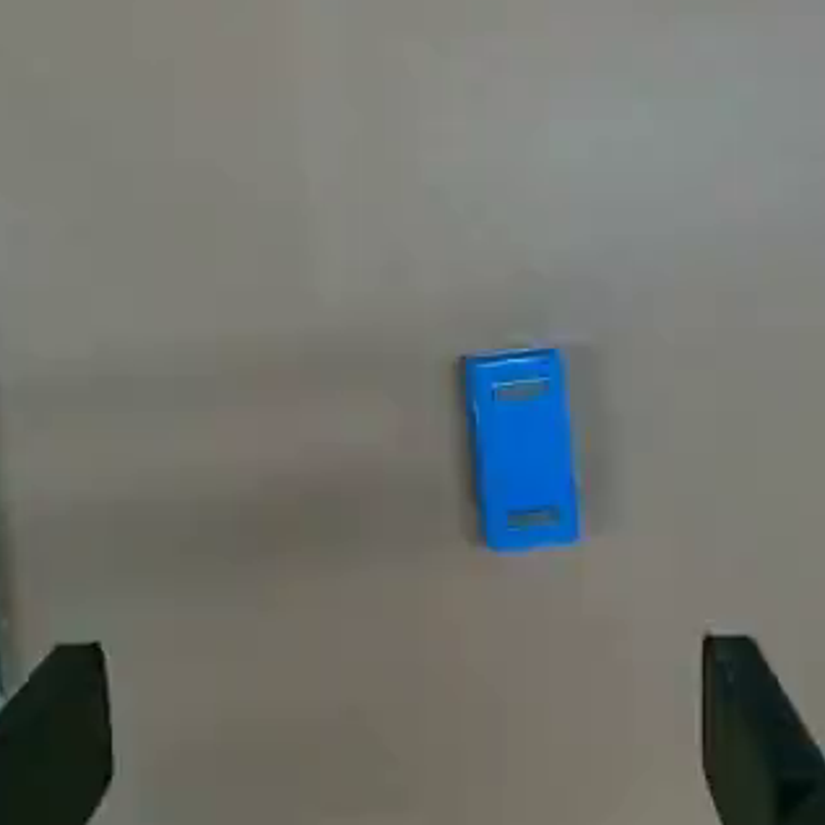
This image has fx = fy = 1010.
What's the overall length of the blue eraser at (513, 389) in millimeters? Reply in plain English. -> close to 108 millimeters
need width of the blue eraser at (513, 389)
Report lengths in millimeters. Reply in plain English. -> Approximately 53 millimeters.
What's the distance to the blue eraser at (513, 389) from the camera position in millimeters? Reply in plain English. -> Depth: 549 millimeters.
